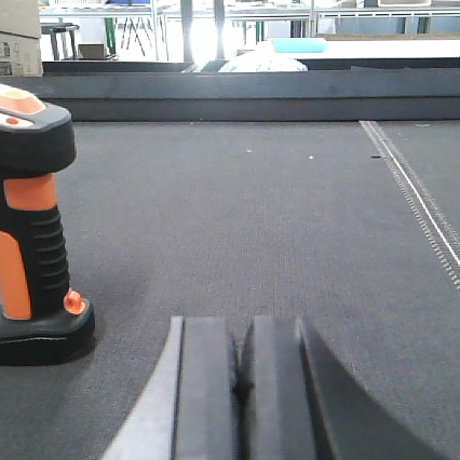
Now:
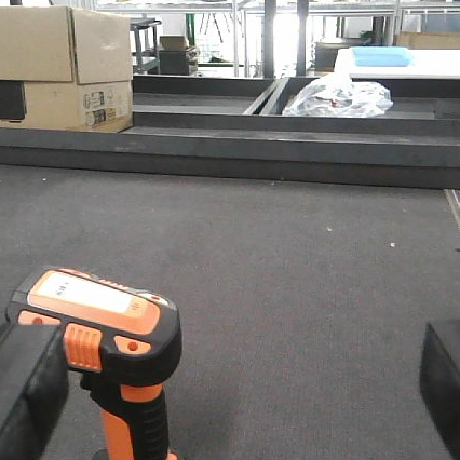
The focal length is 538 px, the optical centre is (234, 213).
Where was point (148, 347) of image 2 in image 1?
[30, 124]
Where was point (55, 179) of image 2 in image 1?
out of view
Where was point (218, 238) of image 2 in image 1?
[134, 161]
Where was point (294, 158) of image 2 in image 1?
[211, 95]
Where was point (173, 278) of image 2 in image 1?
[84, 191]
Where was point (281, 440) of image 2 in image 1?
[198, 295]
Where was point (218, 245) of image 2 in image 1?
[134, 166]
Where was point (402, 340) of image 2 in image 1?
[321, 219]
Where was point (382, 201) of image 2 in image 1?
[301, 130]
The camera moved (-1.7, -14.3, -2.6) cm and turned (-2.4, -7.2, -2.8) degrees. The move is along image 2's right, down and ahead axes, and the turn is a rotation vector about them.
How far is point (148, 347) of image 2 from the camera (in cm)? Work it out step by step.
Same point in image 1: (30, 124)
Lens distortion: small
Without the rotation = (30, 124) rotated by (2.4, 7.2, 2.8) degrees = (108, 97)
Parallax in y = 97 - 347 = -250 px
Pixels from centre = 97 - 213 = -116 px
Depth = (focal length × move down - pixels from centre × move ahead) / parallax = (538 × (-14.3) - (-116) × (-2.6)) / (-250) = (-7693.4 - 301.6) / (-250) = -7995 / (-250) = 32.0 cm
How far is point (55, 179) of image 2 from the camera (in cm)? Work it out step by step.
Same point in image 1: out of view, so can't triangulate
Depth ≈ 99.8 cm
